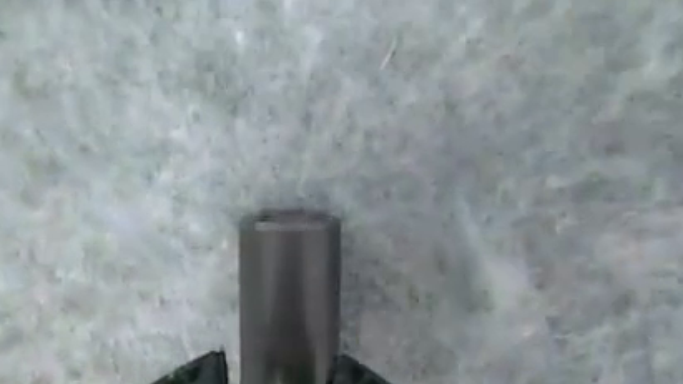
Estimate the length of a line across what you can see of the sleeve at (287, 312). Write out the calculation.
Physical size: about 1.7 cm
Endpoints: (240, 312), (339, 312)
Size in pixels = 339 - 240 = 99 px
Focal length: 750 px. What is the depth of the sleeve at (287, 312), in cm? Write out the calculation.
Depth = focal length * physical size / size in pixels = 750 * 1.7 / 99 = 12.9 cm
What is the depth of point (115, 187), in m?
0.14
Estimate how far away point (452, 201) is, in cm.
13.7
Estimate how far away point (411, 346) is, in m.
0.14
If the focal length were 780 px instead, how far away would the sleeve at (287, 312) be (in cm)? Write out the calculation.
Depth = focal length * physical size / size in pixels = 780 * 1.7 / 99 = 13.4 cm
